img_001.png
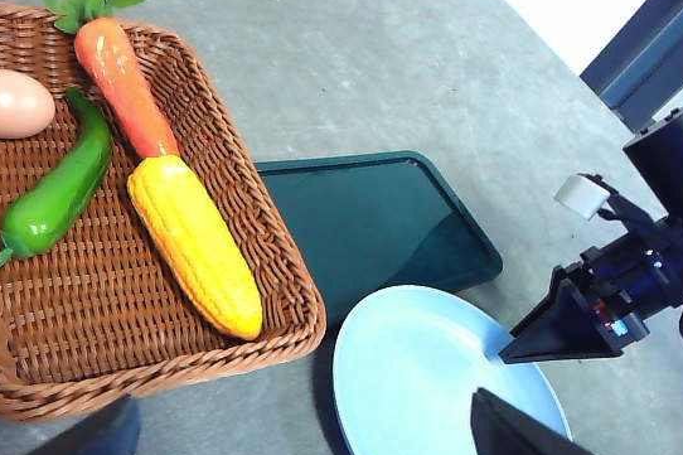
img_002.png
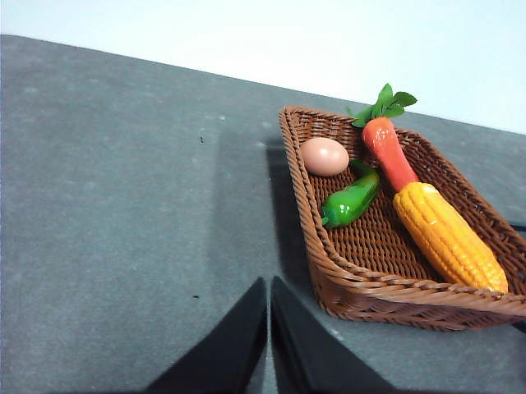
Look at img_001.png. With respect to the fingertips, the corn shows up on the left side of the frame.
